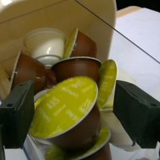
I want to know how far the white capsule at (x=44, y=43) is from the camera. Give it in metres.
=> 0.153 metres
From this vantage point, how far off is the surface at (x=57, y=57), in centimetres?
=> 15.6 centimetres
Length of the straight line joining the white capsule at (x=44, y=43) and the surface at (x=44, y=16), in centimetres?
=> 3.2 centimetres
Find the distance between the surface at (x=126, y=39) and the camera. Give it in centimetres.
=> 42.3 centimetres
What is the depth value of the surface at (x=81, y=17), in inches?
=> 6.4 inches
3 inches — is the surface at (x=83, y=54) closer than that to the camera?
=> Nope
